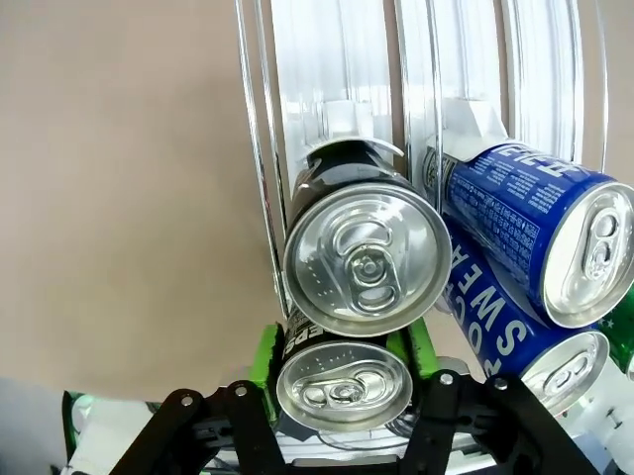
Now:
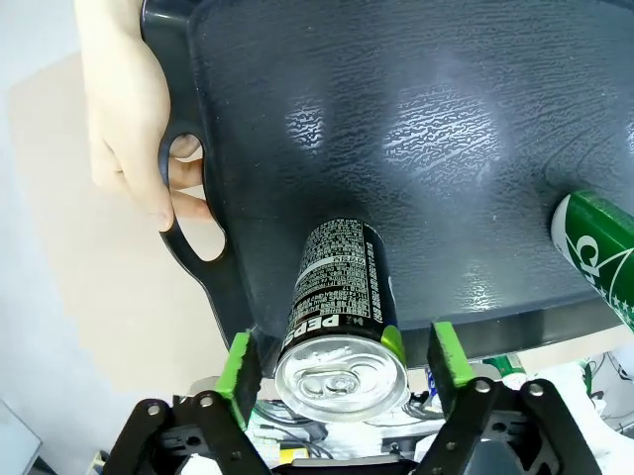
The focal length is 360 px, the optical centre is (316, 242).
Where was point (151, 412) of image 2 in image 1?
on the gripper
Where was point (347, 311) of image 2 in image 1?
moved
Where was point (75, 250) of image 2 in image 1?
out of view
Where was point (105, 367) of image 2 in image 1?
out of view
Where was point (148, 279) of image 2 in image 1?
out of view
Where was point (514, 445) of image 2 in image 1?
on the gripper
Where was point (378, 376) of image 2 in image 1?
moved
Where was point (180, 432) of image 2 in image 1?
on the gripper
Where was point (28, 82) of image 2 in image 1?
out of view
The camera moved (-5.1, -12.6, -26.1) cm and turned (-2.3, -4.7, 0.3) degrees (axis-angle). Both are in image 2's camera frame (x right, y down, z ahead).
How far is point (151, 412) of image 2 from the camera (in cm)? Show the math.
Same point in image 1: it moves with the camera, so can't triangulate
Depth by eye ≈ 9.4 cm
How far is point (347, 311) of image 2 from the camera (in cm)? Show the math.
Same point in image 1: it moved, so can't triangulate
Depth by eye ≈ 13.1 cm
